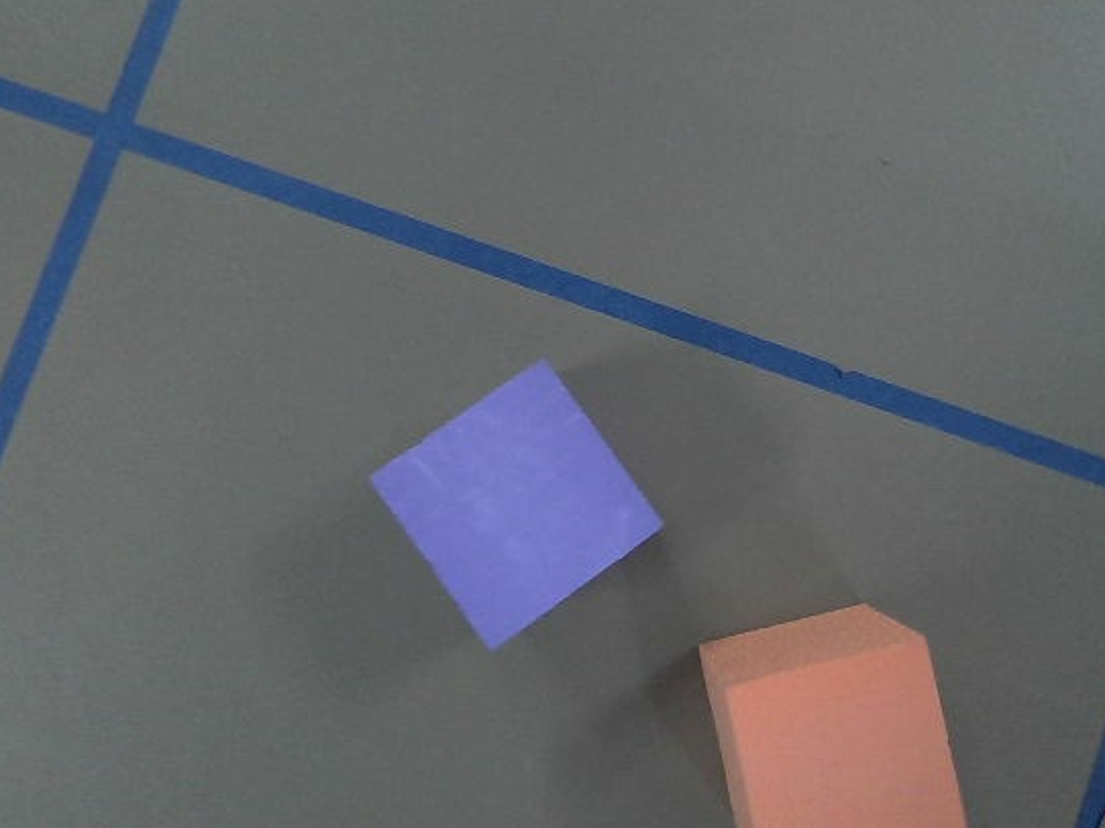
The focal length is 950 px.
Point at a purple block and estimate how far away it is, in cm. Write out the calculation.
Location: (514, 496)
Opposite edges: (456, 417), (577, 589)
Apparent size = √((577 − 456)² + (589 − 417)²) = 210 px
Physical size ≈ 5.9 cm
Distance = focal length × physical size ÷ apparent size = 950 × 5.9 ÷ 210 = 26.7 cm
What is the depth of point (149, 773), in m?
0.316
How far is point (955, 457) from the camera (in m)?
0.335
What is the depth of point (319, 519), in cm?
32.2
